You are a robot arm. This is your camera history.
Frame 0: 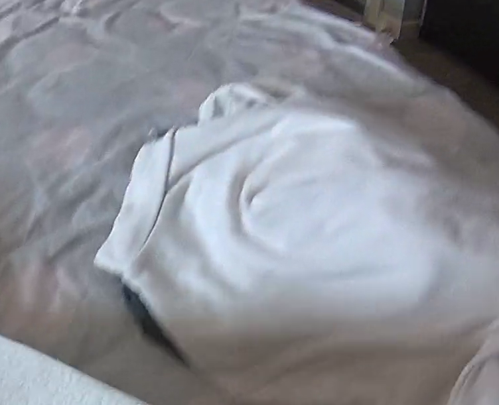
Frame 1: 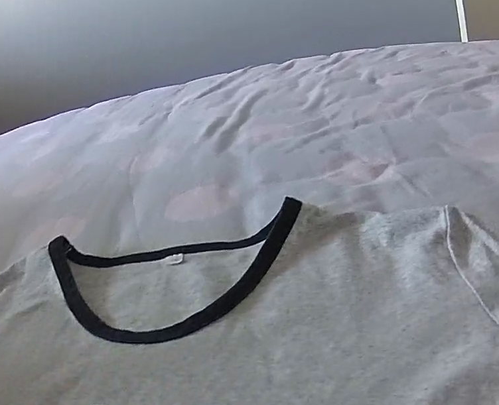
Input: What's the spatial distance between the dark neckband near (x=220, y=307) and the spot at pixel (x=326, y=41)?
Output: 166.9 centimetres
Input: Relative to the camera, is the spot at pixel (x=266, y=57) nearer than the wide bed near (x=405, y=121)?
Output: no
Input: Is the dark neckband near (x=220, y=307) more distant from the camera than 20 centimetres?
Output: yes
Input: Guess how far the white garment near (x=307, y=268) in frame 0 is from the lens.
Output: 30.7 centimetres
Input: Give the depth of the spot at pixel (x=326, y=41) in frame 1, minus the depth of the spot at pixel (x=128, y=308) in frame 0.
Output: 144.2 centimetres
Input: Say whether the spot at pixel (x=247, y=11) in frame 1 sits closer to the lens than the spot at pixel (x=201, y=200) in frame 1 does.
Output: no
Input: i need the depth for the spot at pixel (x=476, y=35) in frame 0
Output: 151.3 centimetres
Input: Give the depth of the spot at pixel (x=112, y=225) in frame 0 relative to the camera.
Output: 41.4 centimetres
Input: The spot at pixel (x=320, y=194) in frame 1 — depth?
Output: 44.0 centimetres
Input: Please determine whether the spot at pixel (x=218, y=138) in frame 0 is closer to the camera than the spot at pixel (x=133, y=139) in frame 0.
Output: yes
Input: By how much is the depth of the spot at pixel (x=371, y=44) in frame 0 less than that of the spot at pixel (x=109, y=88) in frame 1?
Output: 120.5 centimetres
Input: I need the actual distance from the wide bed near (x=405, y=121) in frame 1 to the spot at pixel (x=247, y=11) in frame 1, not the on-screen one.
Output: 134.8 centimetres
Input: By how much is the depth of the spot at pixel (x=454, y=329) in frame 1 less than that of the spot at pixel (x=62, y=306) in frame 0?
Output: 9.6 centimetres
